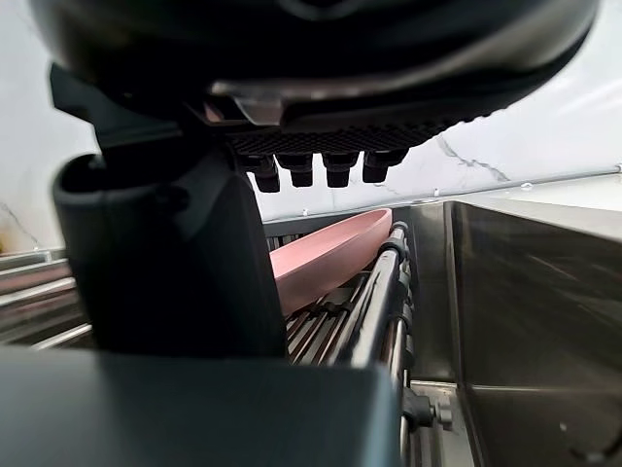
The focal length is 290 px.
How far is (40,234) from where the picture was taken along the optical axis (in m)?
0.75

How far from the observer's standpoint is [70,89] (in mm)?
51

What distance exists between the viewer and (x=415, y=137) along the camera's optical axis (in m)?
0.07

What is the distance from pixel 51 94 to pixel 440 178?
46.1cm

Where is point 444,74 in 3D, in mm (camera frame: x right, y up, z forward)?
(22, 27, 49)

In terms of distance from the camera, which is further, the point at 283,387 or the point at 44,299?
the point at 44,299

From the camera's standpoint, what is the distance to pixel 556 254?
0.281ft

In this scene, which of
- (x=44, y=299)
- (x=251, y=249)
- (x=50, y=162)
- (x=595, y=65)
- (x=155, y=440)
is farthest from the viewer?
(x=50, y=162)

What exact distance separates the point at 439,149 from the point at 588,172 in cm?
19.2

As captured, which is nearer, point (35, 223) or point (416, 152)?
point (416, 152)

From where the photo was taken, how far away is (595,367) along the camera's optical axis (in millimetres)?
112

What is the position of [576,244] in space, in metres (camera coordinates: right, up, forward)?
(0.066, -0.002, 0.074)

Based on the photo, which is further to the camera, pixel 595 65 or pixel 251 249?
pixel 595 65

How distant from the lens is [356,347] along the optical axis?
0.253 ft

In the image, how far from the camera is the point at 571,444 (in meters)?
0.13

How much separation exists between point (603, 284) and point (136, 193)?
0.14 m

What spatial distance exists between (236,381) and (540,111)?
510 millimetres

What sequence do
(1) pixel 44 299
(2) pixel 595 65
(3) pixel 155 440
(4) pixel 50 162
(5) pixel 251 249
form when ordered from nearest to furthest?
(3) pixel 155 440 → (5) pixel 251 249 → (1) pixel 44 299 → (2) pixel 595 65 → (4) pixel 50 162

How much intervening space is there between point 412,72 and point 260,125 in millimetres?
32

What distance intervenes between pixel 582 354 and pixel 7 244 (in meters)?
1.20

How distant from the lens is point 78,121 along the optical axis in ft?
2.15

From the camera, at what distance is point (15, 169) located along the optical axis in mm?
746

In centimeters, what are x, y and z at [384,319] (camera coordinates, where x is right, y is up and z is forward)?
(2.2, -2.7, 9.3)
